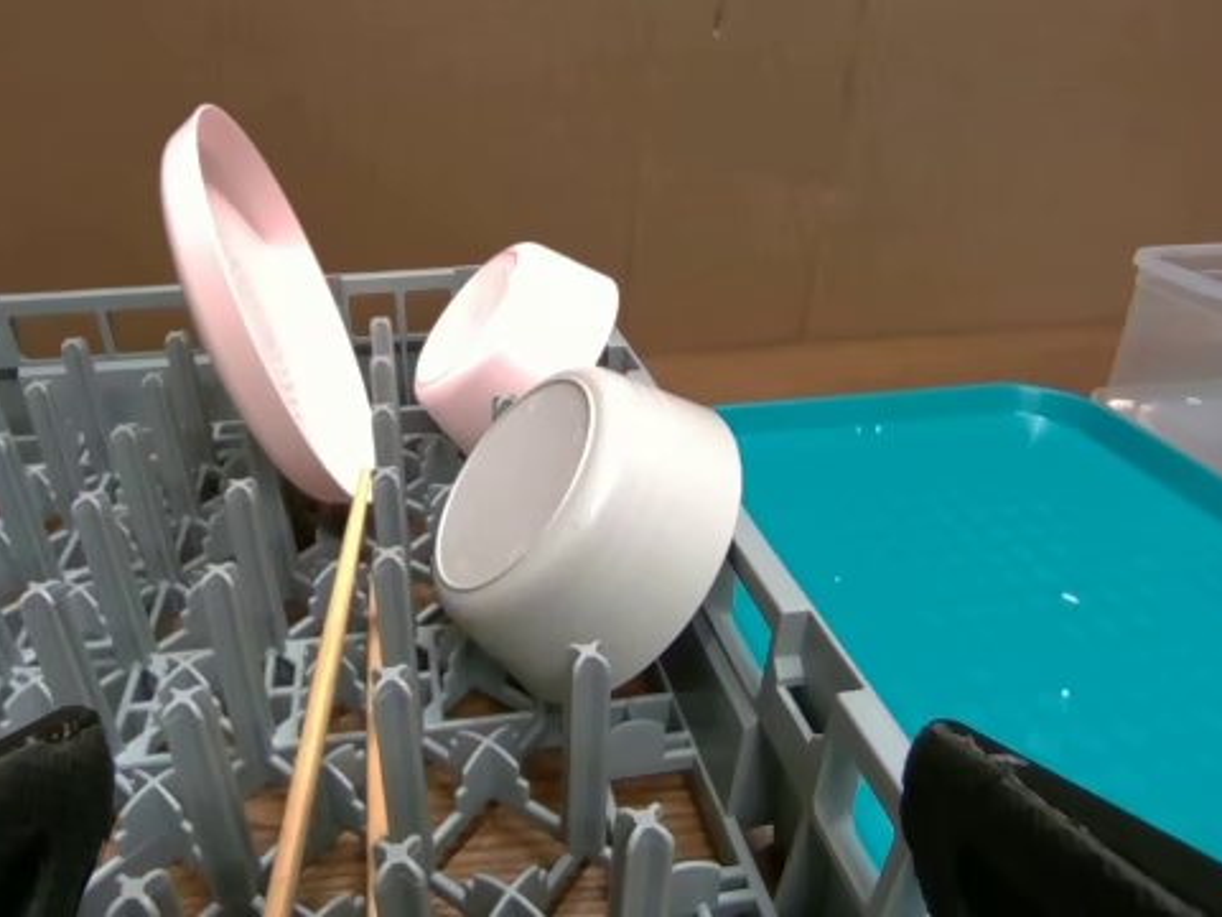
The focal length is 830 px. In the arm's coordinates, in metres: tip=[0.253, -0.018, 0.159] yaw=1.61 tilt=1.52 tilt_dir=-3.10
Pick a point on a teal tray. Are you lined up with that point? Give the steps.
Teal tray: pixel (1065, 594)
Where the gripper would land if lowered straight down: below the picture
Gap right in the picture ≈ 0.252 m
Gap up in the picture ≈ 0.233 m
Picture right, in the arm's axes = (cos(yaw), sin(yaw)) = (cos(1.61), sin(1.61)) = (-0.039, 0.999)
Picture up, in the arm's axes = (-sin(yaw), cos(yaw)) = (-0.999, -0.039)
Move = gap right * picture right + gap up * picture up = 0.252 * (-0.039, 0.999) + 0.233 * (-0.999, -0.039) = (-0.243, 0.243) m
Goal = tip + move = (0.253, -0.018) + (-0.243, 0.243) = (0.010, 0.225) m
Distance to move = sqrt((-0.243)^2 + 0.243^2) = 0.344 m
Lined up (within 0.02 m)? 0.344 >= 0.02, so no
